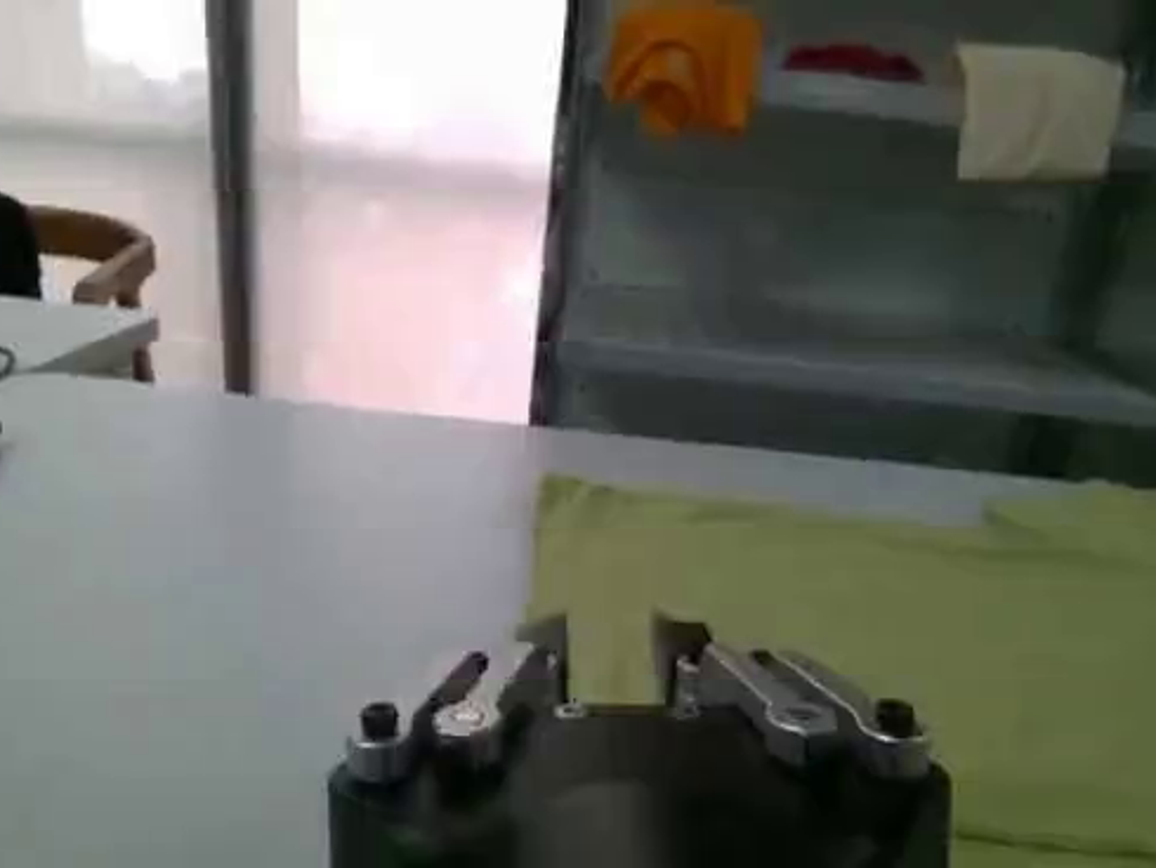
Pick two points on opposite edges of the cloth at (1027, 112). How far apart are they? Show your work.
Actual size ≈ 19.4 cm
Endpoints: (966, 112), (1119, 112)
Size in pixels = 1119 - 966 = 153 px
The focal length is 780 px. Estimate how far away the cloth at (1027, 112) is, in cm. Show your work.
Distance from the camera = focal length · actual size / size in pixels = 780 · 19.4 / 153 = 98.9 cm
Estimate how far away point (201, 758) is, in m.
0.24
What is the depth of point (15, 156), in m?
1.61
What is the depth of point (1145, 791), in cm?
26.5
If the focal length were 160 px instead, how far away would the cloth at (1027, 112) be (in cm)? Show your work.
Distance from the camera = focal length · actual size / size in pixels = 160 · 19.4 / 153 = 20.3 cm
